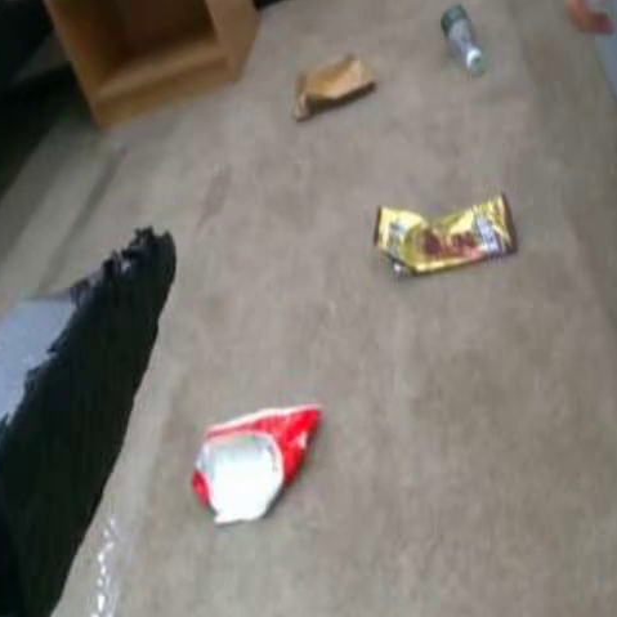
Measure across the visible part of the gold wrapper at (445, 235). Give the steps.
Real size ≈ 19.8 cm
Edges: (375, 243), (513, 229)
Apparent size = sqrt((513 - 375)^2 + (243 - 229)^2) = 139 px
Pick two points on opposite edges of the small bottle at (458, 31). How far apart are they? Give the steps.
Real size ≈ 14.3 cm
Edges: (449, 7), (475, 72)
Apparent size = sqrt((475 - 449)^2 + (72 - 7)^2) = 70 px
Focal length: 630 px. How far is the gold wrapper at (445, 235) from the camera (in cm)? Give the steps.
Depth = focal length * real size / apparent size = 630 * 19.8 / 139 = 89.7 cm
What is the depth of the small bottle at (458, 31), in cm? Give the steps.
Depth = focal length * real size / apparent size = 630 * 14.3 / 70 = 128.7 cm
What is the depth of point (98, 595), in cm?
71.4
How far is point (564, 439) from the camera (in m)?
0.666
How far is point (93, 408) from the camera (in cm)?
9.3
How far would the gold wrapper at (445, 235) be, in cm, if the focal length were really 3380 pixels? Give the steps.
Depth = focal length * real size / apparent size = 3380 * 19.8 / 139 = 481.5 cm
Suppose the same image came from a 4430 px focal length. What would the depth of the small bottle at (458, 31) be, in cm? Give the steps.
Depth = focal length * real size / apparent size = 4430 * 14.3 / 70 = 905.0 cm
